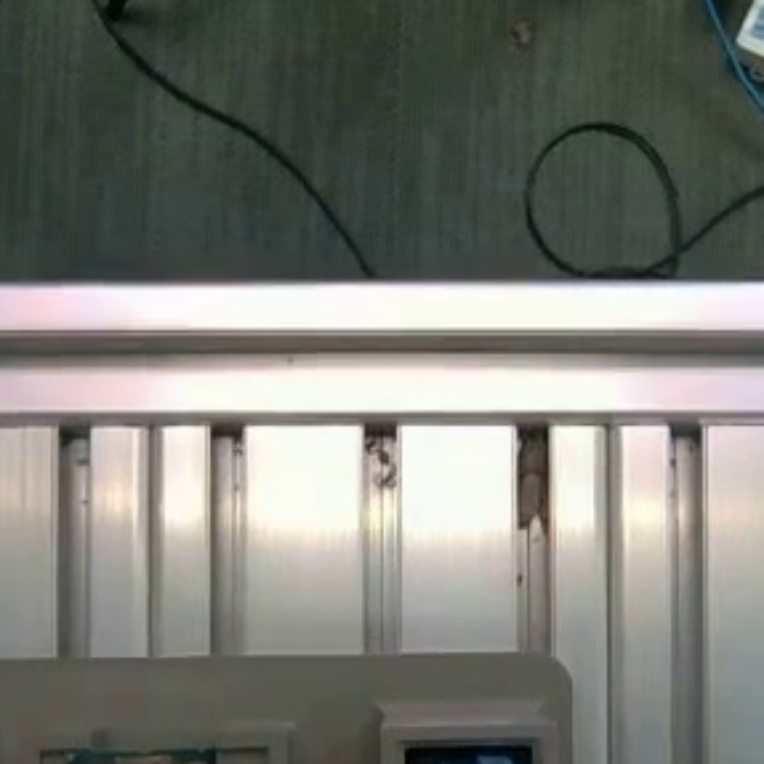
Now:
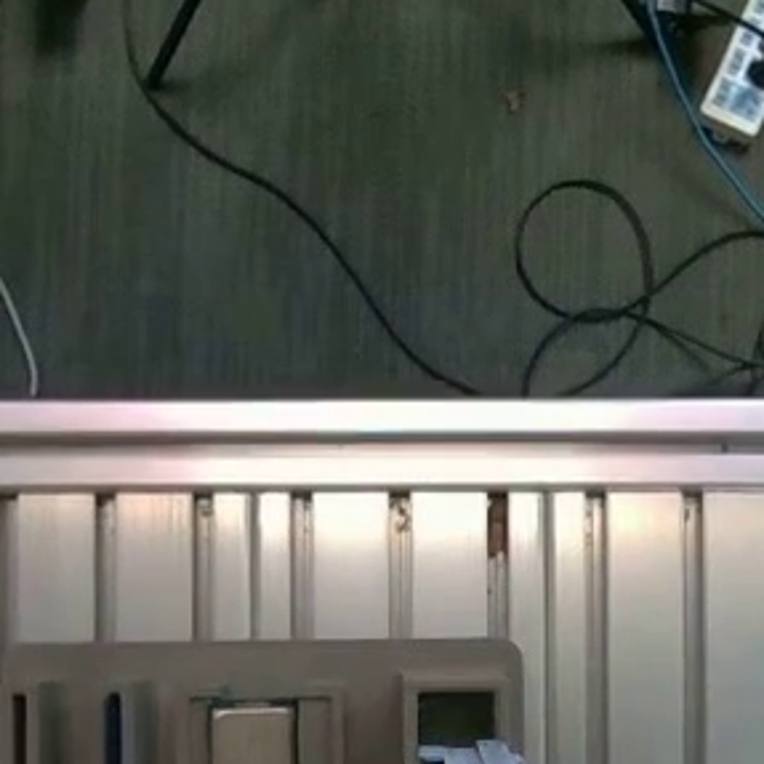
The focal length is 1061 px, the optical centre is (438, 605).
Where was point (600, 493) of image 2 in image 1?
[690, 429]
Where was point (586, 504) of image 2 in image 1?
[670, 445]
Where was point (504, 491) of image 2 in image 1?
[543, 424]
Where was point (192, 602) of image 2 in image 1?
[58, 603]
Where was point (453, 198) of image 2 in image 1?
[455, 143]
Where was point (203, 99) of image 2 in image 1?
[172, 31]
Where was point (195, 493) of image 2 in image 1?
[62, 428]
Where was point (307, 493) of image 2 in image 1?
[237, 428]
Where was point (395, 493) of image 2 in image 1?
[373, 428]
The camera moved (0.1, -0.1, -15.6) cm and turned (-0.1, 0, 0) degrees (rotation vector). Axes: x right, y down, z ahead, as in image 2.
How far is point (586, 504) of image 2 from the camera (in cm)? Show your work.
Same point in image 1: (670, 445)
Lens distortion: small
With the camera's turn undone = (670, 445) rotated by (0.1, 0, 0) degrees = (670, 443)
Shift in x = 670 - 586 = 84 px
Pixels from centre = 670 - 438 = 232 px
Depth = (focal length * move right - pixels from centre * move ahead) / shift = (1061 * 0.1 - 232 * (-15.6)) / 84 = (106.1 - (-3619.2)) / 84 = 3725.3 / 84 = 44.3 cm
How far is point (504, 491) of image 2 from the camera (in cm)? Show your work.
Same point in image 1: (543, 424)
Lens distortion: small
With the camera's turn undone = (543, 424) rotated by (0.1, 0, 0) degrees = (543, 422)
Shift in y = 422 - 491 = -69 px
Pixels from centre = 422 - 605 = -183 px
Depth = (focal length * move down - pixels from centre * move ahead) / shift = (1061 * (-0.1) - (-183) * (-15.6)) / (-69) = (-106.1 - 2854.8) / (-69) = -2960.9 / (-69) = 42.9 cm
